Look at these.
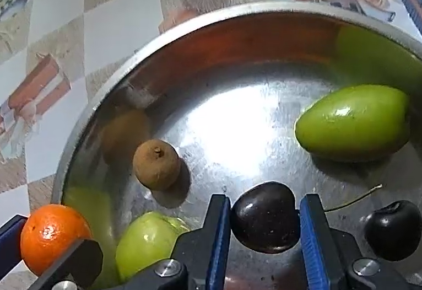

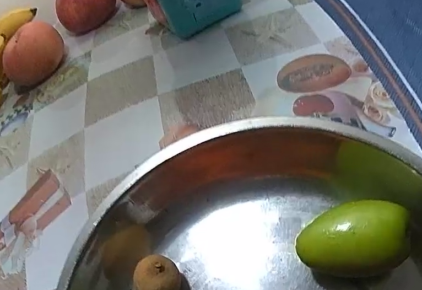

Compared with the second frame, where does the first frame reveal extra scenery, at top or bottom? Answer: bottom
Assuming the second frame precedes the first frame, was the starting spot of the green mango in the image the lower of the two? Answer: yes
